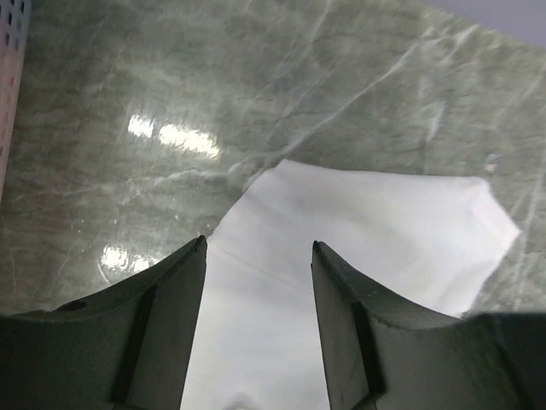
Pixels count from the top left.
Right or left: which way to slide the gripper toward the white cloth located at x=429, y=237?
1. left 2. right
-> 2. right
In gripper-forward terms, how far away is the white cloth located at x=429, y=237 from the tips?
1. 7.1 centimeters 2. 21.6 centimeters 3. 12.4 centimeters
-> 1. 7.1 centimeters
